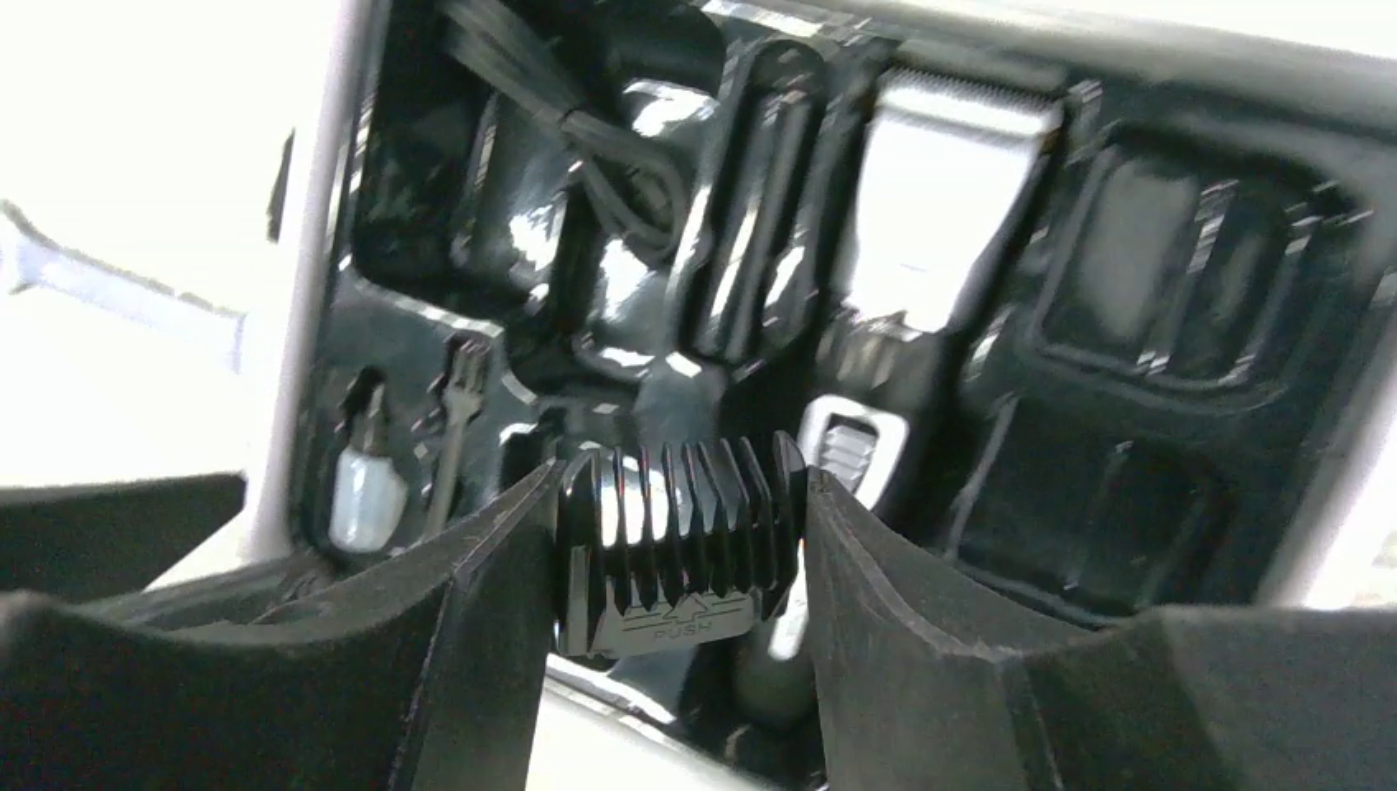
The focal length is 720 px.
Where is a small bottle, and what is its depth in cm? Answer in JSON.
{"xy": [371, 490], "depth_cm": 22.1}
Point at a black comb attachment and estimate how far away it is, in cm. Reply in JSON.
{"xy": [681, 526], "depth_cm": 12.7}
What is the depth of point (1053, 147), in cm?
16.4
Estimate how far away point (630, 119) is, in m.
0.212
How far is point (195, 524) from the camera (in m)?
0.259
